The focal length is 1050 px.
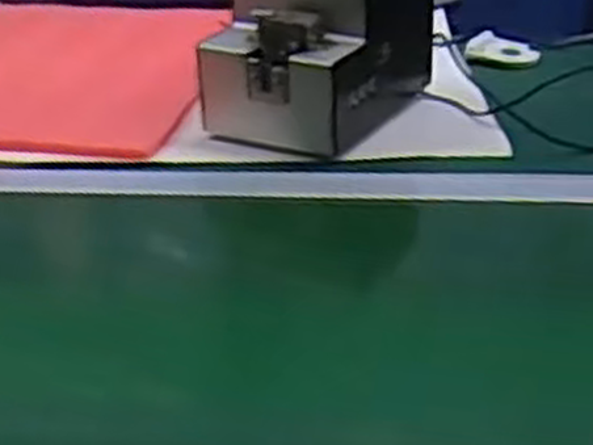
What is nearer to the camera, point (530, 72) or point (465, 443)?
point (530, 72)

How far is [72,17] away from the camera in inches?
48.08

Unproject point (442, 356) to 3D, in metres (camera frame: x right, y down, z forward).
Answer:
(0.171, 0.157, 1.219)

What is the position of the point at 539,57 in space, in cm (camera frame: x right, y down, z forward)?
(24.0, -16.3, 104.7)

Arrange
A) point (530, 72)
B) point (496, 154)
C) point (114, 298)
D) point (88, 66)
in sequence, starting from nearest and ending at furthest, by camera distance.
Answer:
point (496, 154)
point (530, 72)
point (88, 66)
point (114, 298)

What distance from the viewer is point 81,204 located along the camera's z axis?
4.257 ft

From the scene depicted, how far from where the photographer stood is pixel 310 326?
123.4 centimetres

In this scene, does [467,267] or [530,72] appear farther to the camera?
[467,267]

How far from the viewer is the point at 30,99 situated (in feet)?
3.608

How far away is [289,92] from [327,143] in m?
0.049

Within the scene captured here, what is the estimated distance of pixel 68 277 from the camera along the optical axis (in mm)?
1306

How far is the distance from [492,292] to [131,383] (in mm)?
449

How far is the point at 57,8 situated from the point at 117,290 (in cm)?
34.3

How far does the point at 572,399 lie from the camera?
1.210 meters

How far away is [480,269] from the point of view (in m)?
1.217

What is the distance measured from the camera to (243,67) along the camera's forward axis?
0.827 meters

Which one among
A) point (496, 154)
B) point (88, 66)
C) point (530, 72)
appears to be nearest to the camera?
point (496, 154)

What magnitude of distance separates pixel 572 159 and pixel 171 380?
0.614 meters

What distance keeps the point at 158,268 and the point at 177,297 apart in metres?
0.044

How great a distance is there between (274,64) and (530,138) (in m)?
0.214

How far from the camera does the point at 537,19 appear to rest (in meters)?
1.197

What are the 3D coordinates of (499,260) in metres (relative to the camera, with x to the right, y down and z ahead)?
(0.235, 0.044, 1.214)
